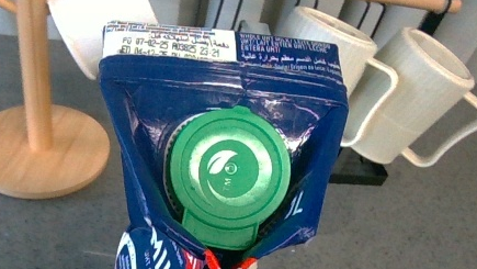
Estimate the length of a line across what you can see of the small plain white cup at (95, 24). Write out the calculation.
True span ≈ 6.8 cm
Edges: (62, 39), (148, 0)
Apparent span = √((148 − 62)² + (39 − 0)²) = 94 px
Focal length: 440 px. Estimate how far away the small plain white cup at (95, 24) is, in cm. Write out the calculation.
Distance from the camera = focal length × true span ÷ apparent span = 440 × 6.8 ÷ 94 = 31.8 cm
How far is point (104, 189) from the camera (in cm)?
40.2
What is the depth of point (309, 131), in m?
0.117
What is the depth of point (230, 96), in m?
0.118
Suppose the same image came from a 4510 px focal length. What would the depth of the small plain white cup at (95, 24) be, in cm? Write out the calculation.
Distance from the camera = focal length × true span ÷ apparent span = 4510 × 6.8 ÷ 94 = 326.3 cm
